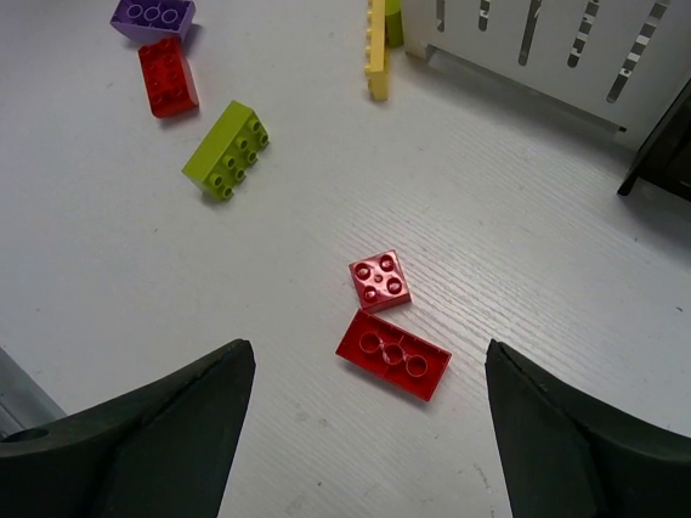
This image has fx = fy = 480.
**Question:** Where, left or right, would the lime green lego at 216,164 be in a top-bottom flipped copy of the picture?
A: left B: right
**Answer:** A

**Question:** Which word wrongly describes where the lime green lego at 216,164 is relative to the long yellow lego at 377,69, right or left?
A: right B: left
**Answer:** A

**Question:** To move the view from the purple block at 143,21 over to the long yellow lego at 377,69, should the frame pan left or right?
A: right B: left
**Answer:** A

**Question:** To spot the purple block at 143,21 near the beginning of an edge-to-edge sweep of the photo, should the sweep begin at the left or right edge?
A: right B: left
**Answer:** B

